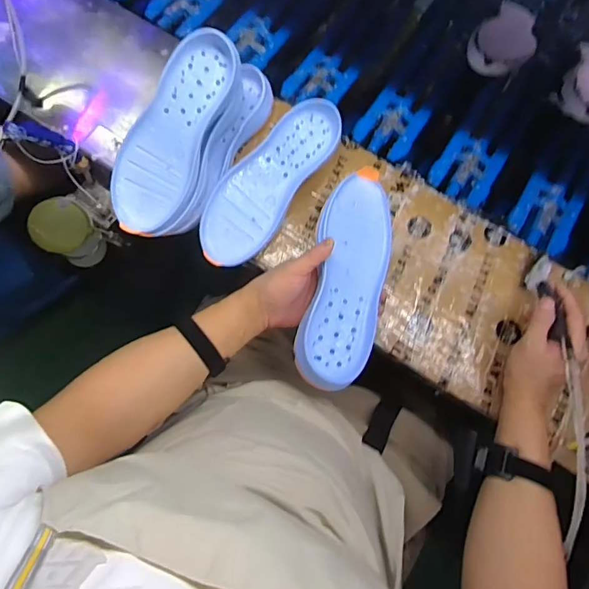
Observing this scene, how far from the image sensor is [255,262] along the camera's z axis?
22.71 inches

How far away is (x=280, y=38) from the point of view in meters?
0.687

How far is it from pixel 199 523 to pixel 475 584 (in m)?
0.301

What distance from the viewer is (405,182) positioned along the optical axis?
1.954ft

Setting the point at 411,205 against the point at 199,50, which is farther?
the point at 411,205

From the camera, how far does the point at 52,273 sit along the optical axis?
113.6 centimetres

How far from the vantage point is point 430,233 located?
578 millimetres

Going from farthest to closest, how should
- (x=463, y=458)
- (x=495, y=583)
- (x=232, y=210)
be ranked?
(x=232, y=210) > (x=463, y=458) > (x=495, y=583)

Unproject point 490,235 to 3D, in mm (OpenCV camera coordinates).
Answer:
(271, -83, 574)

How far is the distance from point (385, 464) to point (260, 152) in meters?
0.435

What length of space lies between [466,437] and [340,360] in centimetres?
17.7

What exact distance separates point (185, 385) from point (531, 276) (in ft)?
1.463

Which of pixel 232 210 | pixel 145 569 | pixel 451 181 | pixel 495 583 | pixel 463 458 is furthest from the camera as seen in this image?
pixel 451 181

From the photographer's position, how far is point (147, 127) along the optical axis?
1.735 ft

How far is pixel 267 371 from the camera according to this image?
60.0 cm

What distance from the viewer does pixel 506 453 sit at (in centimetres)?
45.8

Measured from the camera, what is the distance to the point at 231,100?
547mm

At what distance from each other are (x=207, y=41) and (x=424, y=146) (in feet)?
1.769

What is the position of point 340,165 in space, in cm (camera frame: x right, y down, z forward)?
(6.7, -18.6, 59.5)

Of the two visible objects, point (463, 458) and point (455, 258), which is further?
point (455, 258)

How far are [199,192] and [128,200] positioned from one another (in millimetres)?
90

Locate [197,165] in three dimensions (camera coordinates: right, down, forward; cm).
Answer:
(-12.7, -16.8, 54.1)
